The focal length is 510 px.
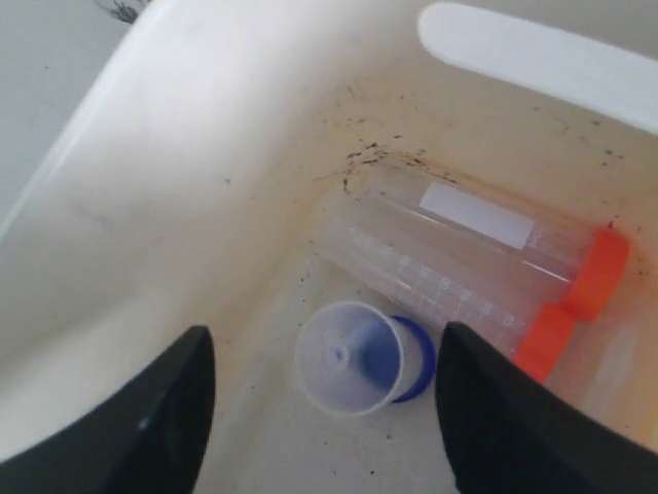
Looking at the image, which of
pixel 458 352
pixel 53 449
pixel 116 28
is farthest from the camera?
pixel 116 28

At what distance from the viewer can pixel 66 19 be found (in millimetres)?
322

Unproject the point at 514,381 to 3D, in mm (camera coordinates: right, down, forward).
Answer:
(34, 28, 92)

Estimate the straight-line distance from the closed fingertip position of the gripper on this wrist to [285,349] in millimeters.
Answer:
122

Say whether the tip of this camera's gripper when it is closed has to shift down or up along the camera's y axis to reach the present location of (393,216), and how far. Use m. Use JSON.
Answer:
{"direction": "up", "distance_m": 0.036}

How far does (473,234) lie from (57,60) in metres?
0.27

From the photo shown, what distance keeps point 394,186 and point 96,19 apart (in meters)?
0.22

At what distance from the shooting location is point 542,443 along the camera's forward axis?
73mm

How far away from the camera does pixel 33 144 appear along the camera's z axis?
0.996 feet

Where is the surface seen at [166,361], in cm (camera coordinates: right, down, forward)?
(-3.0, 2.5, 9.5)

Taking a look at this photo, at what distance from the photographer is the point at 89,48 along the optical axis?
0.31m

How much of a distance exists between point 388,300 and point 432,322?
0.072 ft

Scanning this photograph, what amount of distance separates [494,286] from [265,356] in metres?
0.11

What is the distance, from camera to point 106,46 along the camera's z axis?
1.015 ft

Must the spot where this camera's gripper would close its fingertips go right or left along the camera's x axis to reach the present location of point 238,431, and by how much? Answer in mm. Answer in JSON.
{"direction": "left", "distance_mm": 40}

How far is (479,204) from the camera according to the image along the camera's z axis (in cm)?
23.2

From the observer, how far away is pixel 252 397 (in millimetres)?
236

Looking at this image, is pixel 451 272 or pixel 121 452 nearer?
pixel 121 452

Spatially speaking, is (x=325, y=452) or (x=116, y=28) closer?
(x=325, y=452)

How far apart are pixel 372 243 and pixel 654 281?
0.376 feet

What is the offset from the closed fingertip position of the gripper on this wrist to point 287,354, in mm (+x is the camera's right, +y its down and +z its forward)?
(-18, 28, 117)

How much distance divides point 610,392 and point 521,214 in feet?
0.26

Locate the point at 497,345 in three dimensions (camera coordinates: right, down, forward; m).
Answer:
(0.072, 0.050, 0.215)

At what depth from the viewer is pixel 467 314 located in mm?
222

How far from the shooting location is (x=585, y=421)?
0.264 ft

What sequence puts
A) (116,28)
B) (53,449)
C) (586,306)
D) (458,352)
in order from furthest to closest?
(116,28) > (586,306) > (458,352) > (53,449)

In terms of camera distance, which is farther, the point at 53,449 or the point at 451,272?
the point at 451,272
